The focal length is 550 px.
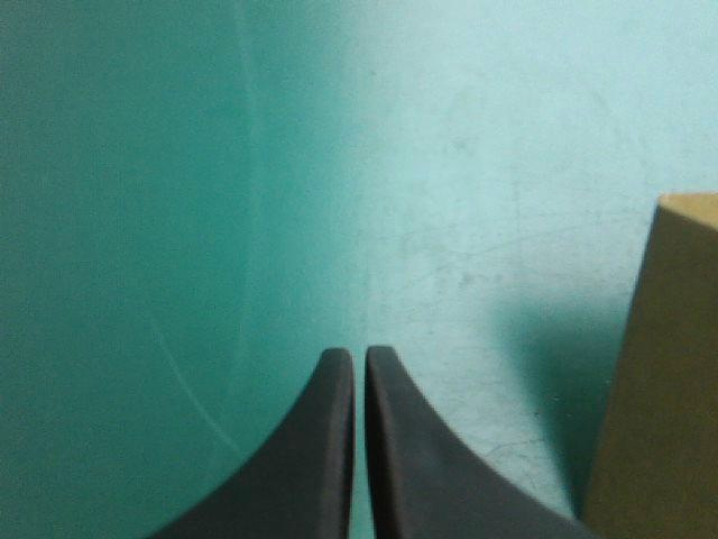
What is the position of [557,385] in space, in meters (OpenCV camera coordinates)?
(0.110, 0.078, 0.302)

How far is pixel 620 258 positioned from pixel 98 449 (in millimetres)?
300

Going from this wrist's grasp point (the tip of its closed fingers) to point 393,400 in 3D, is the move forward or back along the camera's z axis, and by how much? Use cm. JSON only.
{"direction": "back", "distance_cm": 2.8}

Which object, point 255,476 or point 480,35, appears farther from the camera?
point 480,35

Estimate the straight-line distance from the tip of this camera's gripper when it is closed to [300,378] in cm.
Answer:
18.1

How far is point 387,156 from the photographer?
1.082ft

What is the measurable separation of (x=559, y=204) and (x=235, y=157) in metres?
0.193

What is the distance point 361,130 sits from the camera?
33.3 cm

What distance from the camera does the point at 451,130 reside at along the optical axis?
0.337 m

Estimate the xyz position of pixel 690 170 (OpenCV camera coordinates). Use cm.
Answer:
(20.5, -4.4, 34.1)

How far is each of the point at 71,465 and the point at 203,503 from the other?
0.254 metres

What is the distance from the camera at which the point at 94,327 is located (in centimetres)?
29.3

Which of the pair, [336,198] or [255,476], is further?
[336,198]

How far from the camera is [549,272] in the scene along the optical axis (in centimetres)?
31.9

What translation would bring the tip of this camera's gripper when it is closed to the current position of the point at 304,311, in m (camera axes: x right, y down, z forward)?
(-0.029, 0.007, 0.183)

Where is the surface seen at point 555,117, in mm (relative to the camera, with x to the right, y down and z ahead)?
(124, -77, 344)

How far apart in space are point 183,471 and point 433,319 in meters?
0.150

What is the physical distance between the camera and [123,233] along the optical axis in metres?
0.307

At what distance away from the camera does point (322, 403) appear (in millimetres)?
91

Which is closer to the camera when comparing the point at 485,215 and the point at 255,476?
the point at 255,476

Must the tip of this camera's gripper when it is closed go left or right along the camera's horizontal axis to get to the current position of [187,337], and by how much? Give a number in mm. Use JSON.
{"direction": "left", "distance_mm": 90}

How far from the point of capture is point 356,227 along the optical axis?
0.317 metres

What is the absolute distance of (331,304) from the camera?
0.305 m

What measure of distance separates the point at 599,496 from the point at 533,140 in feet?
0.646

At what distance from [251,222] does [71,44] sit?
0.508 feet
